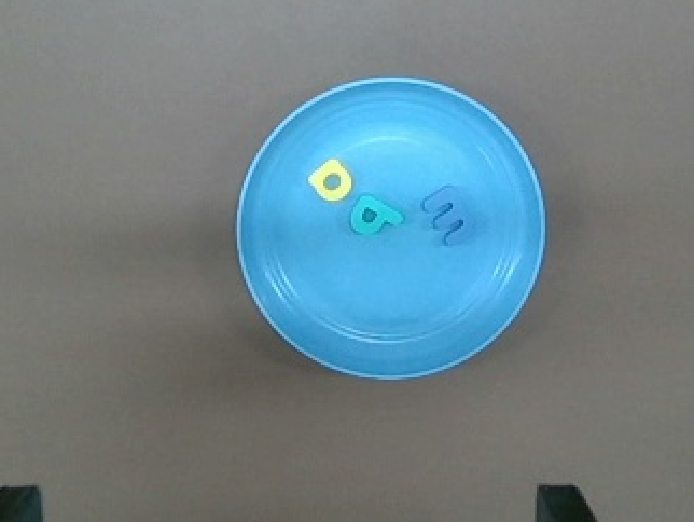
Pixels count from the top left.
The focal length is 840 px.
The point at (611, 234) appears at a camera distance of 567 mm.
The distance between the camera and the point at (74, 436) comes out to 591 mm.
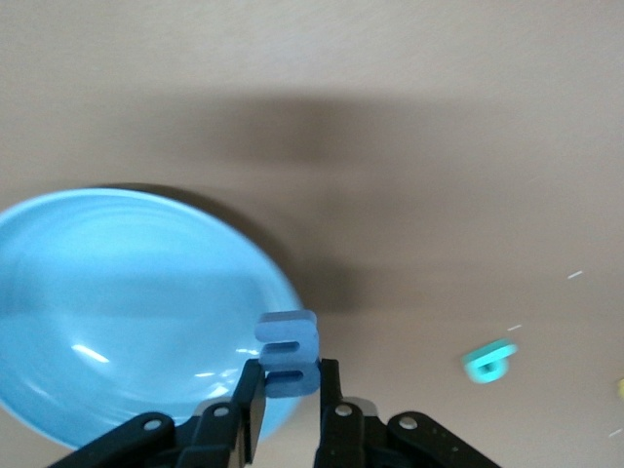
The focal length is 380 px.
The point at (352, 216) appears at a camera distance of 216 mm.
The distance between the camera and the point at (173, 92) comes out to 186 mm.
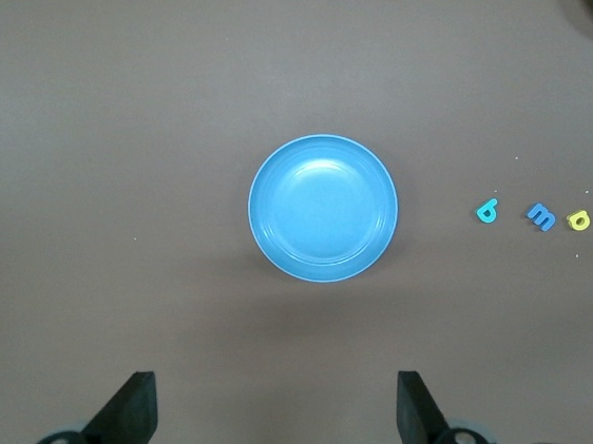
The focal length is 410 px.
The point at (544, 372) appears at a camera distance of 586 mm.
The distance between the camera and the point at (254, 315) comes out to 597 mm.
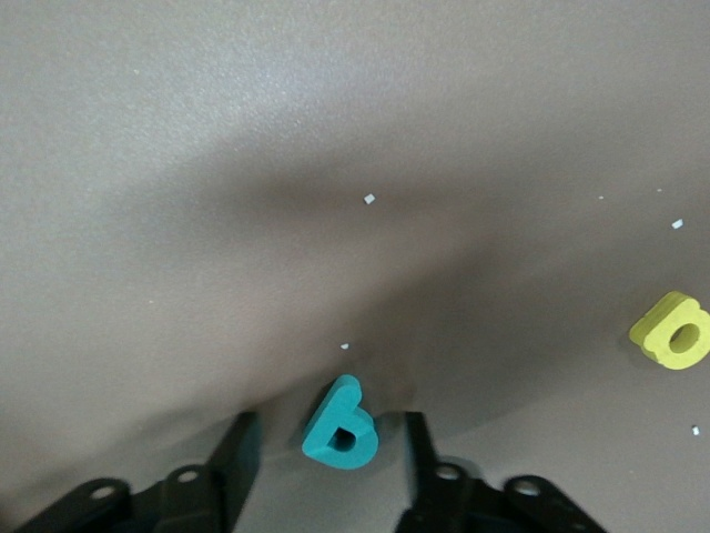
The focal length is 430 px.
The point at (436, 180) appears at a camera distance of 137 mm.
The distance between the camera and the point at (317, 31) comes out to 122 mm.
